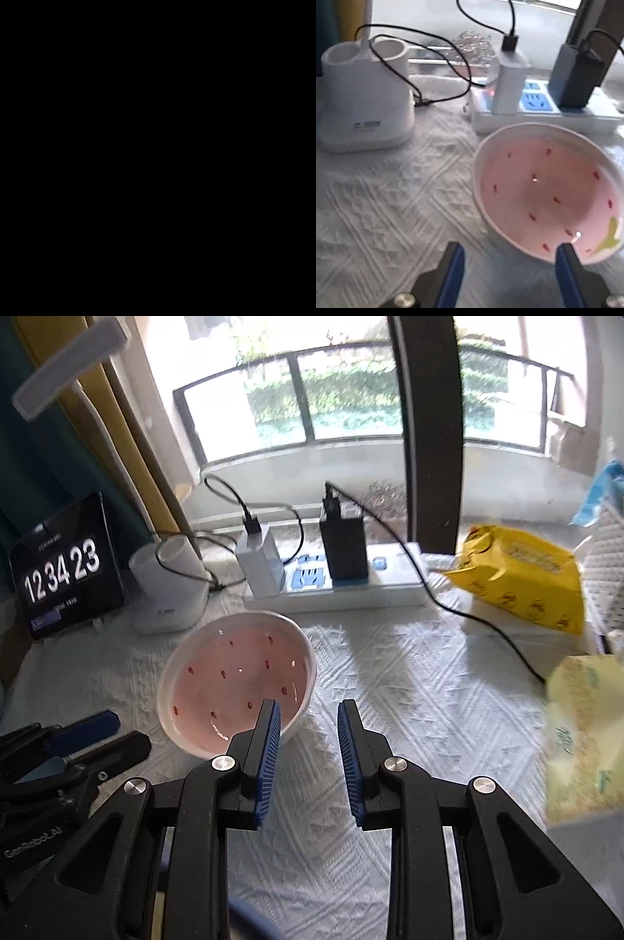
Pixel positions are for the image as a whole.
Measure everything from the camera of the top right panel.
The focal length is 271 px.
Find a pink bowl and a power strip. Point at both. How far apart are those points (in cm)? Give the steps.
Pink bowl: pixel (553, 194), depth ≈ 23.8 cm
Power strip: pixel (532, 106), depth ≈ 28.4 cm
Offset across the image ≈ 9.4 cm
Depth offset = 28.4 - 23.8 = 4.6 cm
Total distance = sqrt(offset across the image^2 + depth offset^2) = sqrt(9.4^2 + 4.6^2) = 10.5 cm
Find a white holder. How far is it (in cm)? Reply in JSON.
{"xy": [364, 106], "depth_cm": 23.0}
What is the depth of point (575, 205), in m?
0.231
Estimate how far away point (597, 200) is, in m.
0.216
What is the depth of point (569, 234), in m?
0.220
